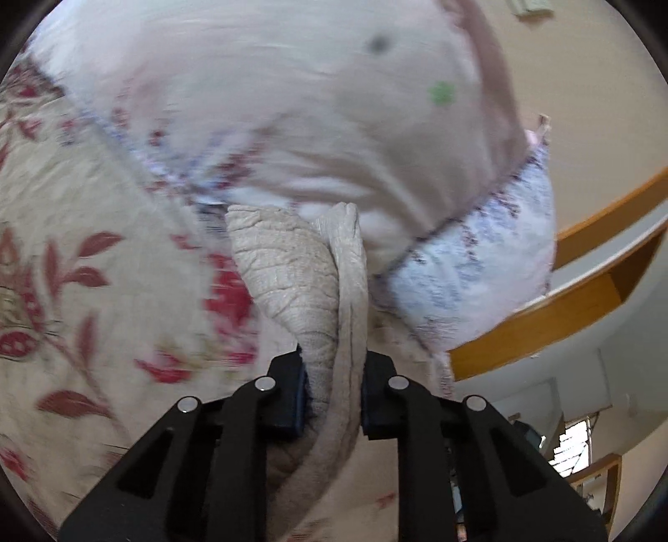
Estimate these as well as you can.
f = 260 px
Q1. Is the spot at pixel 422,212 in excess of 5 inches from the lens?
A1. Yep

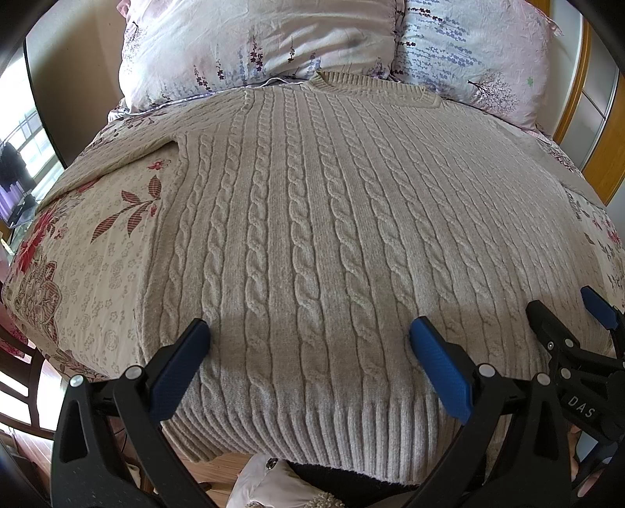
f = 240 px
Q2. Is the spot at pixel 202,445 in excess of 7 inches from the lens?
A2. Nope

